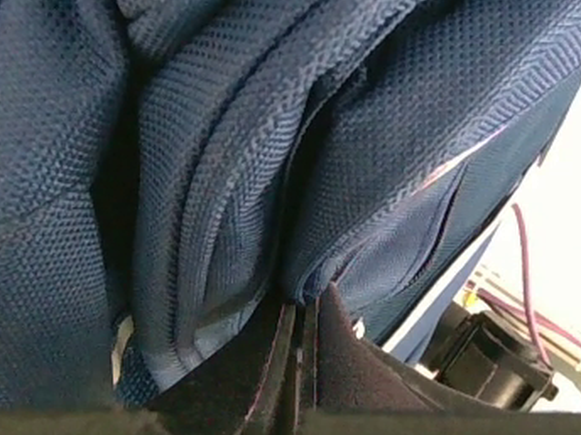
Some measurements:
Which sits further from the lens, the spot at pixel [517, 432] or the spot at pixel [58, 68]?
Answer:
spot at pixel [58, 68]
What's the depth to the spot at pixel [274, 152] (centimetres)? Leave out the unit.
Answer:
10
How far apart are the spot at pixel [445, 54] and the spot at pixel [93, 191] in real space, point to point (centimetres)? Leave out the unit.
Answer:
6
The spot at pixel [445, 54] is how far from the camera (centimetres)? Leave out the unit.
Answer:
9
Which is closer to the camera if you compare the spot at pixel [580, 425] and the spot at pixel [227, 231]?
Answer:
spot at pixel [580, 425]
I'd like to know the distance between the spot at pixel [274, 152] and the spot at pixel [580, 425]. Answer in centimetres. Leave out the unit.
Answer:
7
What is the direct line distance between the spot at pixel [227, 231] and the spot at pixel [517, 432] (centimetres)? Leave out the unit.
Answer:
8
How far does the spot at pixel [93, 191] lie from the point of view of this shot (centimetres)? Leave out the unit.
Answer:
11
